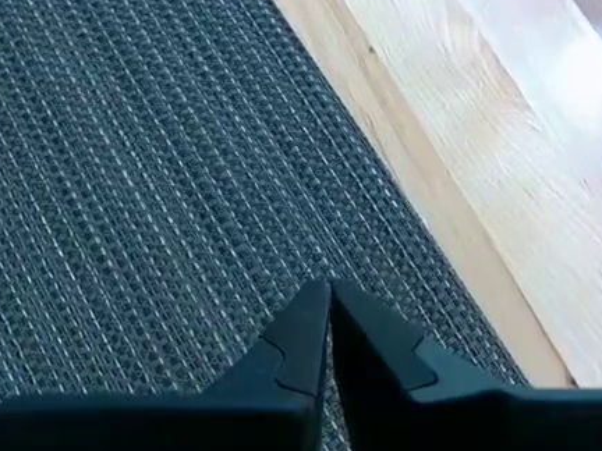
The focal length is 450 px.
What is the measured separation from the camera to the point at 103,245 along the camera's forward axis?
177mm

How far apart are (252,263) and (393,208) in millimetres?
61

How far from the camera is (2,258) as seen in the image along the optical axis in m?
0.174

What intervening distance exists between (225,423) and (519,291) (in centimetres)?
17.2

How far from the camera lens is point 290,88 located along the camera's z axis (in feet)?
0.634

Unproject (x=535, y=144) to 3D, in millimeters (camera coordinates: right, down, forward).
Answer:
(100, -35, 192)

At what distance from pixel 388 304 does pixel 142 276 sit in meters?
0.096

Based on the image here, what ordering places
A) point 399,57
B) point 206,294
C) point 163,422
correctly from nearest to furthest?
point 163,422, point 206,294, point 399,57

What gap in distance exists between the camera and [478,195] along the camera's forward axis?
18.7 cm

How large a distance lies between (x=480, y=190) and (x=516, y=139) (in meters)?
0.028

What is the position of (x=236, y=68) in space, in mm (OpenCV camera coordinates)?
(-28, -67, 195)

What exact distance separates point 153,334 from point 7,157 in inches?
3.73

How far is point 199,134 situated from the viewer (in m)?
0.188

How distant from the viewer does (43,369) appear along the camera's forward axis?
0.547 feet

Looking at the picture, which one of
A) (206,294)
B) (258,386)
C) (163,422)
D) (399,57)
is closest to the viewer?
(163,422)

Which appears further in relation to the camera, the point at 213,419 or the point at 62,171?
the point at 62,171

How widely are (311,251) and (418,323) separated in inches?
1.97

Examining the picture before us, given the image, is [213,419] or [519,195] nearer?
[213,419]

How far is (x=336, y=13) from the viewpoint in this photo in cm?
20.2

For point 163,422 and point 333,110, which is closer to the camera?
point 163,422

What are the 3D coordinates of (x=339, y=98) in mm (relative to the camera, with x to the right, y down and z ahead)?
(16, -54, 193)

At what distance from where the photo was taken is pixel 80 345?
169mm

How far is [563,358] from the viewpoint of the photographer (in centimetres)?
17.5
